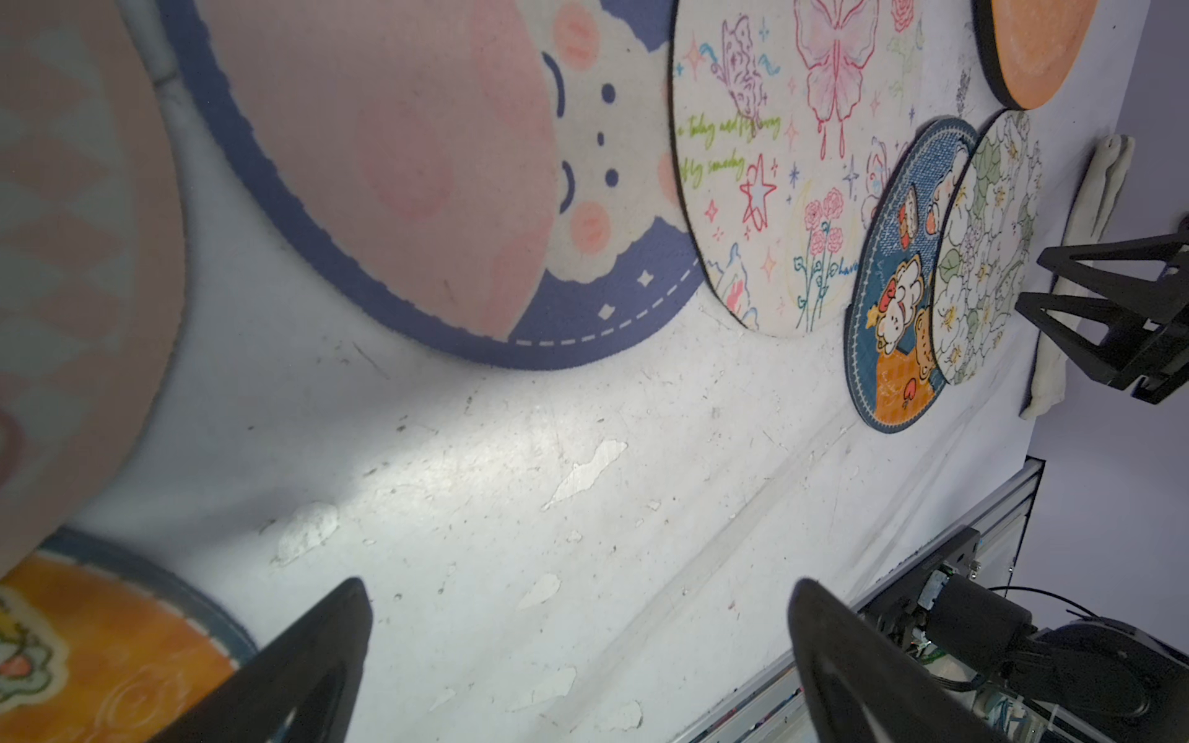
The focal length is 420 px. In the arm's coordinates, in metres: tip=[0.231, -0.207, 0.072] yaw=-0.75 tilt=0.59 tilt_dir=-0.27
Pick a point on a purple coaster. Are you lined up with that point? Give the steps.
Purple coaster: at (418, 161)
Going straight down, the gripper lands at: (505, 496)
Offset right in the image ≈ -0.021 m
Offset up in the image ≈ 0.096 m
Image right, in the arm's axes = (cos(yaw), sin(yaw)) = (cos(-0.75), sin(-0.75)) = (0.732, -0.682)
Image up, in the arm's axes = (-sin(yaw), cos(yaw)) = (0.682, 0.732)
Move = offset right × image right + offset up × image up = -0.021 × (0.732, -0.682) + 0.096 × (0.682, 0.732) = (0.050, 0.085) m
New position = tip + move = (0.231, -0.207) + (0.050, 0.085) = (0.281, -0.122) m
Length of the move = √(0.050² + 0.085²) = 0.099 m
Lined up (within 0.02 m)? 0.099 ≥ 0.02, so no
